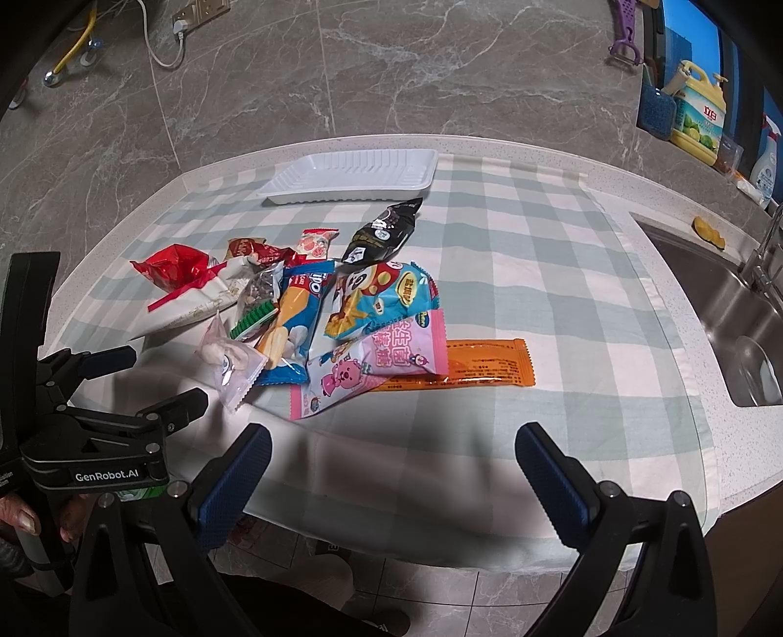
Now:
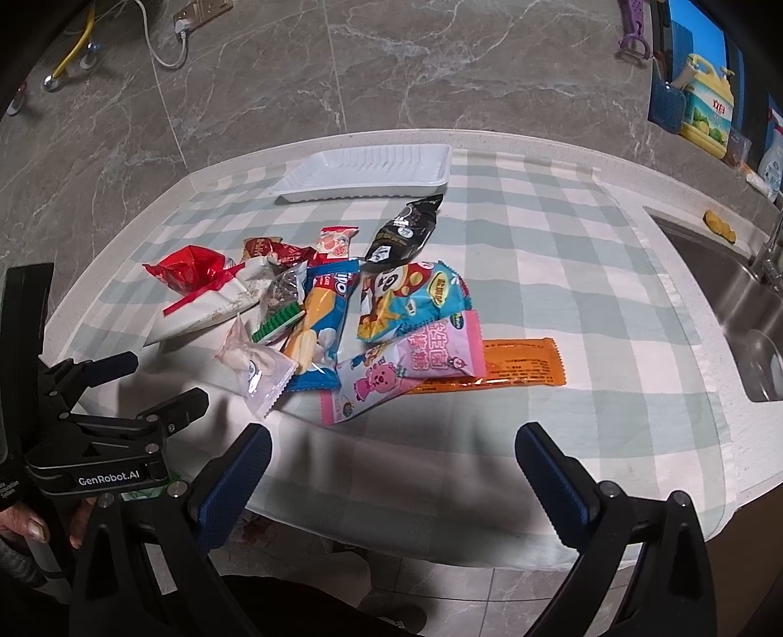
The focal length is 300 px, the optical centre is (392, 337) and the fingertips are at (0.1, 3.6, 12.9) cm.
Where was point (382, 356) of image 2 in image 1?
[348, 353]
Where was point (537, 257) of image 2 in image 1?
[514, 260]
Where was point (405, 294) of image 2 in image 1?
[373, 293]
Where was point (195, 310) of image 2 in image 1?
[178, 307]
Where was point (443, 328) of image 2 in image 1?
[407, 326]
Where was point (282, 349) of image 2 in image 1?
[256, 345]
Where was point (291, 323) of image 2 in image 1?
[266, 320]
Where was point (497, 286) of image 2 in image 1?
[471, 288]
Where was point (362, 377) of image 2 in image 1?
[329, 373]
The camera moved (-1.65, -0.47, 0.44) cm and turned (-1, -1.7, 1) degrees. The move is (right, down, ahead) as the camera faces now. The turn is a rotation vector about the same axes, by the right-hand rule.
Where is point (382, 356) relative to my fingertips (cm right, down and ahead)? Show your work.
Same point in image 1: (348, 353)
Lens distortion: small
Corrected for the turn = (348, 353) rotated by (1, 1.7, -1) degrees = (357, 348)
Parallax in x = 357 - 382 = -25 px
Pixels from centre = 357 - 392 = -35 px
Depth = (focal length * move right - pixels from centre * move ahead) / parallax = (300 * (-1.65) - (-35) * 0.44) / (-25) = (-495 - (-15.4)) / (-25) = -479.6 / (-25) = 19.2 cm
Right of the camera = (x - centre x) * depth / focal length = (382 - 392) * 19.2 / 300 = -0.6 cm
Down from the camera = (y - centre y) * depth / focal length = (356 - 337) * 19.2 / 300 = 1.2 cm
From the fingertips = (right, down, depth) - fingertips = (-0.6, 1.2, 19.2) - (0.1, 3.6, 12.9) = (-0.7, -2.4, 6.3) cm
If I closed now, would that point be between the fingertips? no
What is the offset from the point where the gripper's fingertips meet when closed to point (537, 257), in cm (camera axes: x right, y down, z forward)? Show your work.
Same point in image 1: (514, 260)
Lens distortion: too large to triangulate
Depth: about 28.3 cm
Right of the camera: about 15.3 cm
Down from the camera: about -8.4 cm
From the fingertips = (right, down, depth) - fingertips = (15.3, -8.4, 28.3) - (0.1, 3.6, 12.9) = (15.2, -12.0, 15.4) cm
If I closed now, would that point be between the fingertips? no
